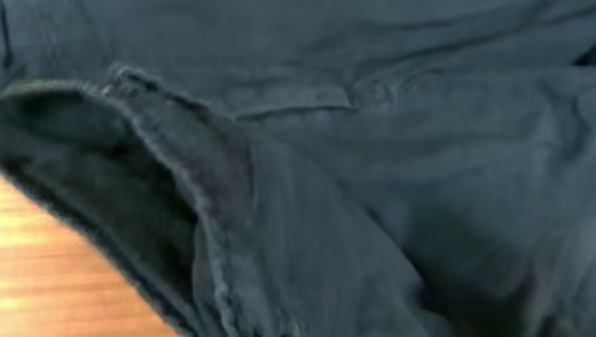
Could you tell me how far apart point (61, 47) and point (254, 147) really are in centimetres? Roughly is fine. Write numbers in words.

Ten centimetres.

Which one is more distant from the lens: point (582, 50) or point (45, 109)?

Point (582, 50).

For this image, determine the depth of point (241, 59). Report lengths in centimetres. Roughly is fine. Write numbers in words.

Twenty-six centimetres.

